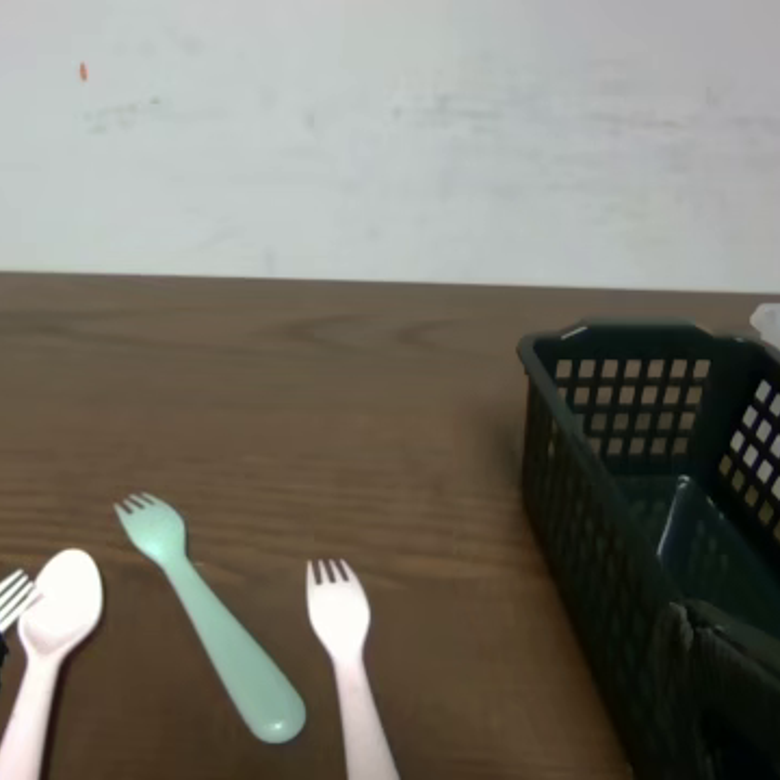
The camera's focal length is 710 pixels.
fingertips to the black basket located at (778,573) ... 0.313 m
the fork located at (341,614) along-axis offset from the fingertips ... 0.157 m
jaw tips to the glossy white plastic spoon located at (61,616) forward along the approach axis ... 0.153 m
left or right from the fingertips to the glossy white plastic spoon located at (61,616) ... Left
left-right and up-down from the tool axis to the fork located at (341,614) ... Right 0.010 m and down 0.145 m
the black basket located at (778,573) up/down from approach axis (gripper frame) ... Down 0.144 m
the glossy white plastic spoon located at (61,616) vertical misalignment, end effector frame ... Down 0.144 m
